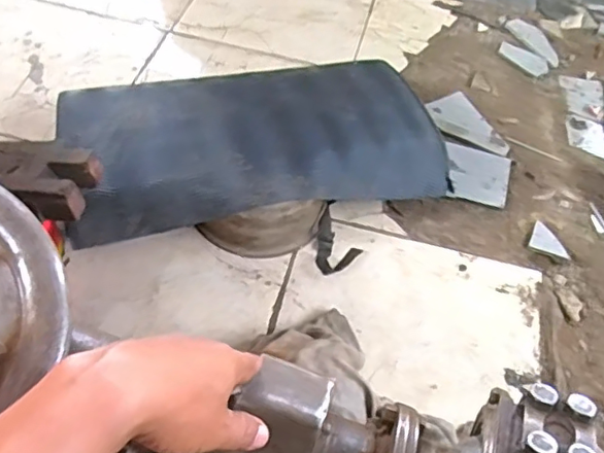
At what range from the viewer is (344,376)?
0.728m

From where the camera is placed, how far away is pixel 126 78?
3.661 feet

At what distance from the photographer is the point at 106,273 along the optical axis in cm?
88.2

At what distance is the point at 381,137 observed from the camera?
93.8cm

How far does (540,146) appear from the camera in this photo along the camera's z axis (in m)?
1.123

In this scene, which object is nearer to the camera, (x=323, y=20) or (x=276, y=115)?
(x=276, y=115)

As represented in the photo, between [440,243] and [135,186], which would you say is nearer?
[135,186]

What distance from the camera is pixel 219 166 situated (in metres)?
0.865

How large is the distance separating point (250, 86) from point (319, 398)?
2.222 feet

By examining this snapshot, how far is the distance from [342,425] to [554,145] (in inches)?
34.09

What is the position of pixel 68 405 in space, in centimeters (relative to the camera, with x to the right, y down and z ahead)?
(-10.9, 8.4, 27.7)

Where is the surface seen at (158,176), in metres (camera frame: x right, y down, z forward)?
(-0.207, -0.072, 0.852)

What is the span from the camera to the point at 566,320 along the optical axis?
0.914 m

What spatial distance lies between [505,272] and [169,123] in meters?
0.583

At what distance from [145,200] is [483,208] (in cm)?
57.0

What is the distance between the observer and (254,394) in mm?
430

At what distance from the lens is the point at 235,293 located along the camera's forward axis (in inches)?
34.95

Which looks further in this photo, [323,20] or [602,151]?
[323,20]

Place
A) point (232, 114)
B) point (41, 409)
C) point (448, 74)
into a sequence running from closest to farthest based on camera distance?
1. point (41, 409)
2. point (232, 114)
3. point (448, 74)

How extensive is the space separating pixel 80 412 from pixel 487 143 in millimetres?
968

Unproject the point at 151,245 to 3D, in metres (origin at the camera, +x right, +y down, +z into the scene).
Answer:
(-0.236, 0.030, 0.925)

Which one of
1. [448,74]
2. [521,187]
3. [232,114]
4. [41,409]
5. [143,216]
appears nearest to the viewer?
[41,409]

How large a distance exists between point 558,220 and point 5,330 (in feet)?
2.905
